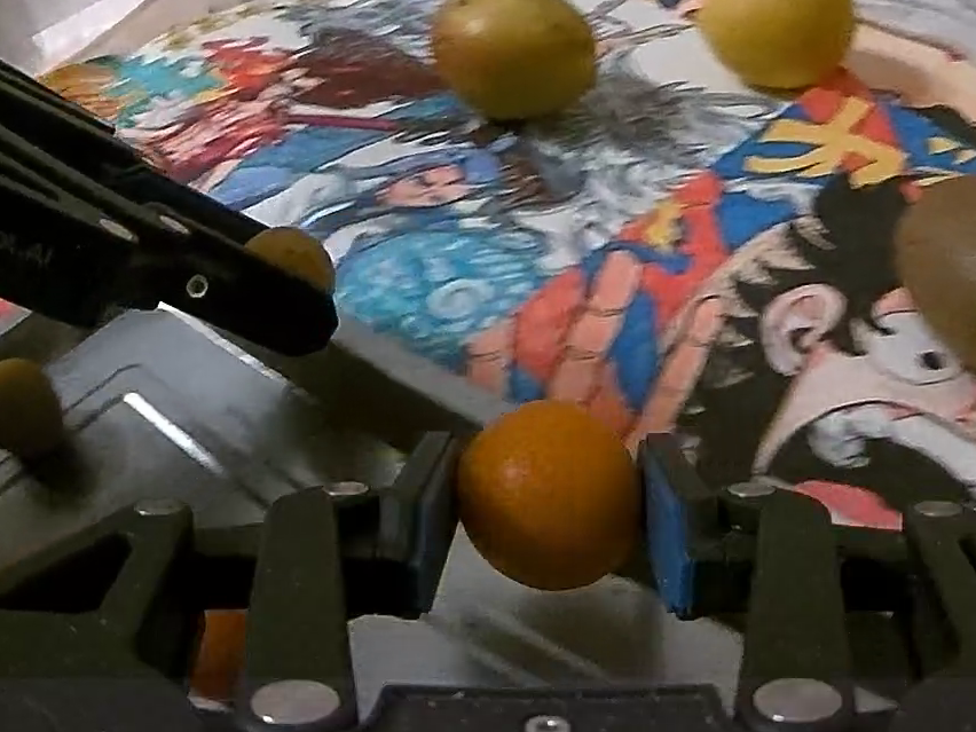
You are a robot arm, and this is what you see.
**Question:** If the brown fruit at (13, 398) were perfectly sharp in this shot, would any blur on the speckled round fruit at (548, 486) come from it being behind the focus or in front of the focus? Return JSON.
**Answer:** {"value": "in front of the focus"}

**Question:** Pushing the speckled round fruit at (548, 486) over toward the brown fruit at (13, 398): left or right, camera view? Return JSON.
**Answer:** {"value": "left"}

**Question:** Dragging both straight at the camera, does the brown fruit at (13, 398) reach it before the speckled round fruit at (548, 486)? Return JSON.
**Answer:** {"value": "no"}

